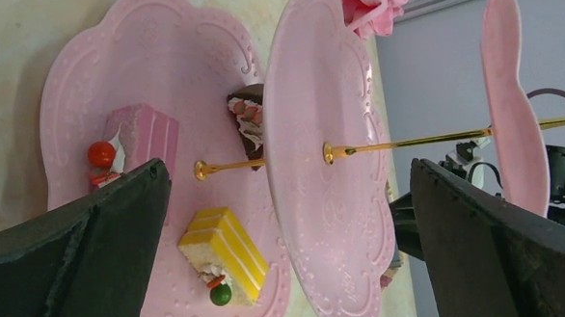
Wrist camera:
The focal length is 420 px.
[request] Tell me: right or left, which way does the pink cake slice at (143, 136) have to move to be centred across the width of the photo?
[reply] right
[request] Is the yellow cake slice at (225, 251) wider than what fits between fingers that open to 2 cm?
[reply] yes
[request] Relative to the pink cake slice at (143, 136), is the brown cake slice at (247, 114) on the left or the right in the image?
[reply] right
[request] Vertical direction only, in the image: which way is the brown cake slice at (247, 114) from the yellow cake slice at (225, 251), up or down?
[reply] up
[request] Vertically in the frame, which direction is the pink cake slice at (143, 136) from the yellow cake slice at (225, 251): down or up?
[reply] up
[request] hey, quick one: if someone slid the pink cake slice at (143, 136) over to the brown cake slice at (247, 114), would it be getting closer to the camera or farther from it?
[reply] farther
